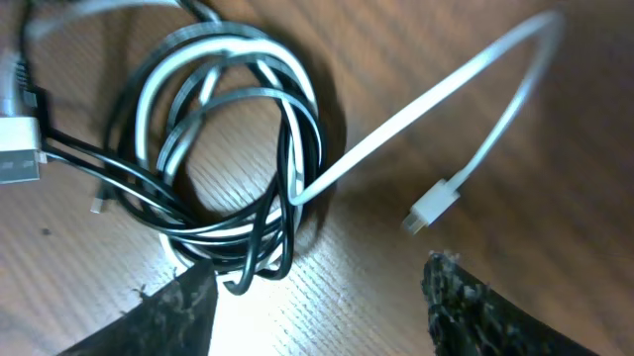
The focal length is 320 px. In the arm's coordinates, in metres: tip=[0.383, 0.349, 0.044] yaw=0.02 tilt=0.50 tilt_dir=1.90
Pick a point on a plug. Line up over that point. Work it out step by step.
Plug: at (441, 196)
Spot straight below the gripper: (332, 260)
Gap right in the image ≈ 0.046 m
Gap up in the image ≈ 0.028 m
Image right, in the arm's axes = (cos(yaw), sin(yaw)) = (cos(0.02), sin(0.02)) = (1.000, 0.020)
Image up, in the arm's axes = (-sin(yaw), cos(yaw)) = (-0.020, 1.000)
Move = gap right × image right + gap up × image up = 0.046 × (1.000, 0.020) + 0.028 × (-0.020, 1.000) = (0.045, 0.029) m
Goal = tip + move = (0.383, 0.349) + (0.045, 0.029) = (0.428, 0.378) m
Distance to move = √(0.045² + 0.029²) = 0.054 m
Lined up before the move (within 0.02 m)? 0.054 ≥ 0.02, so no
